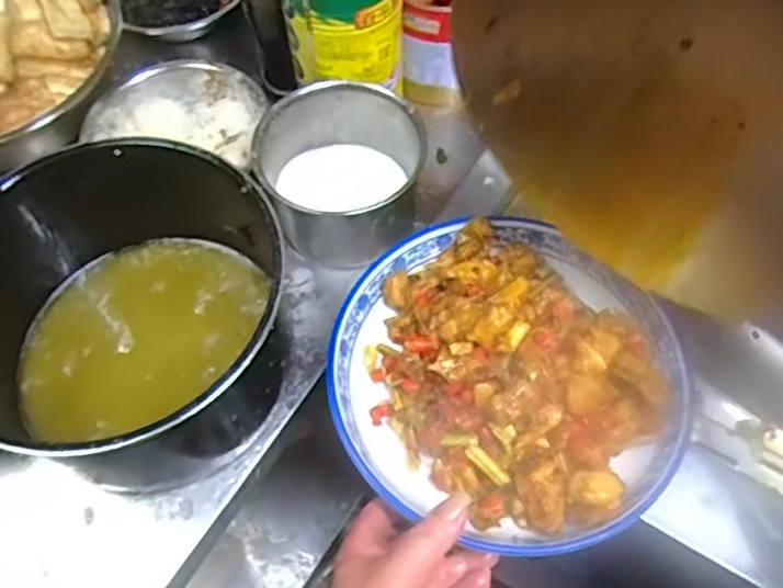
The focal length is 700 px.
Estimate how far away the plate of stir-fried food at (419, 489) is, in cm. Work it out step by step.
Edges: (326, 389), (693, 389)
Real size ≈ 26.1 cm
Size in the image = 693 - 326 = 367 px
Distance from the camera = focal length × real size / size in the image = 700 × 26.1 / 367 = 49.8 cm
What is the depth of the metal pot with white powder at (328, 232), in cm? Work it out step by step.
Edges: (339, 81), (339, 269)
Real size ≈ 15.9 cm
Size in the image = 269 - 81 = 188 px
Distance from the camera = focal length × real size / size in the image = 700 × 15.9 / 188 = 59.2 cm
